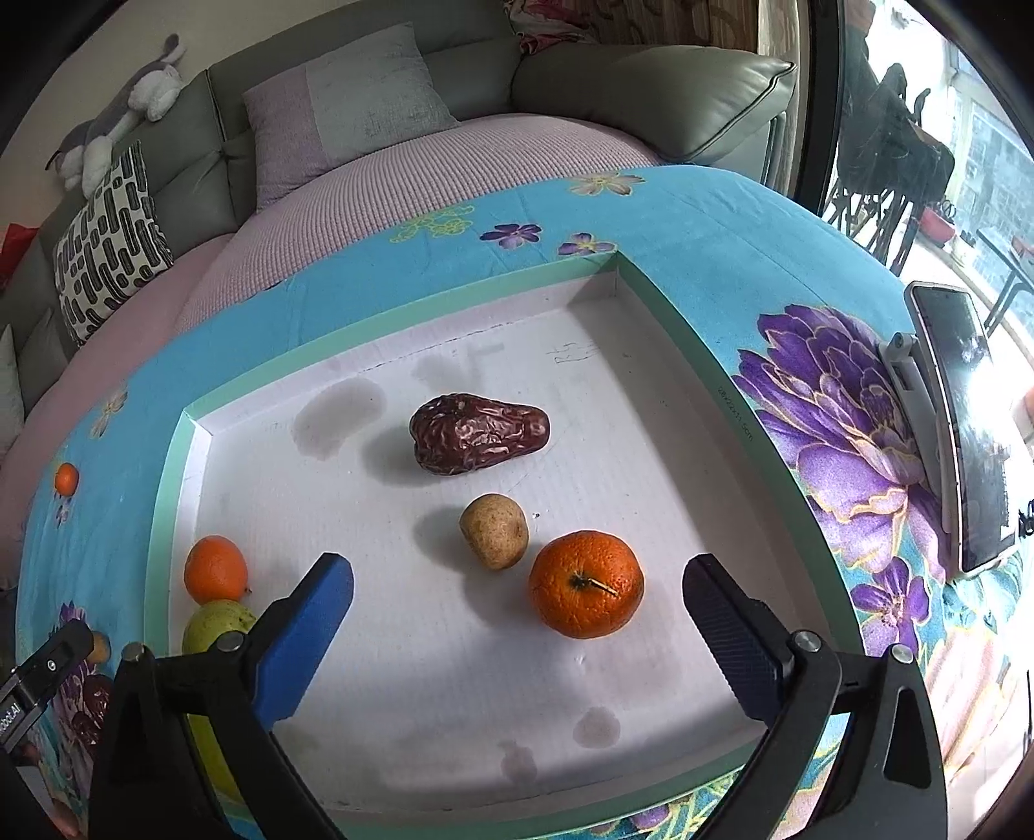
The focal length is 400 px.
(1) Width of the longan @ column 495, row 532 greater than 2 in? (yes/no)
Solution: no
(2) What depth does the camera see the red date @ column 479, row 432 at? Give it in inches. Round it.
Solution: 6 in
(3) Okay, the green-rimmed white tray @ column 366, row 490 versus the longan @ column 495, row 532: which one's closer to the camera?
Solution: the longan
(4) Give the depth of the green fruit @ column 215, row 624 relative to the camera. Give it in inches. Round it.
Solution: 4 in
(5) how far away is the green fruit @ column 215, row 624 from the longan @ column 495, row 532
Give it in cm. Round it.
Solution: 12 cm
